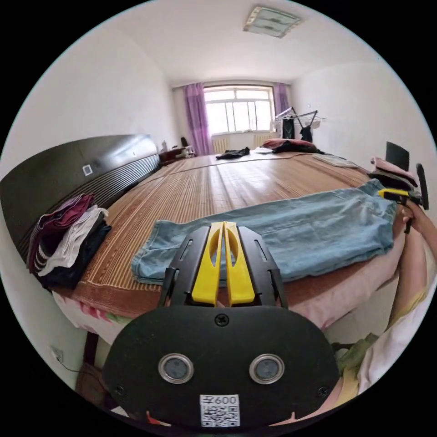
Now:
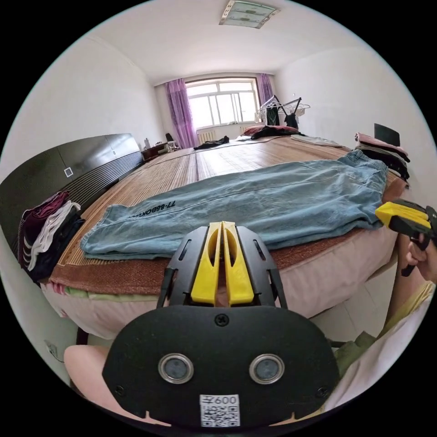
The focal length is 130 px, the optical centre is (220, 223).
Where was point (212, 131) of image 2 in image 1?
[227, 138]
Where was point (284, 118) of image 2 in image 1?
[299, 130]
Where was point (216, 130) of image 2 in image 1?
[231, 138]
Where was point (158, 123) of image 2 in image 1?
[175, 126]
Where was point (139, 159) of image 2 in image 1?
[157, 162]
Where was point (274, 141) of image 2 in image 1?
[296, 158]
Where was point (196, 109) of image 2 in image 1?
[212, 115]
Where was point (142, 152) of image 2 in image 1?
[159, 155]
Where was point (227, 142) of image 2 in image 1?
[248, 153]
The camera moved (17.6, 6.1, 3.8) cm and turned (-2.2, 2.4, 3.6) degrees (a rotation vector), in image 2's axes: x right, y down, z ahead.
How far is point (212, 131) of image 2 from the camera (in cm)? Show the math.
In image 1: (227, 138)
Lens distortion: too large to triangulate
Estimated depth ≈ 403.4 cm
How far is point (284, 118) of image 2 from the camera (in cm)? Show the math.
In image 1: (299, 130)
Lens distortion: too large to triangulate
Estimated depth ≈ 252.7 cm
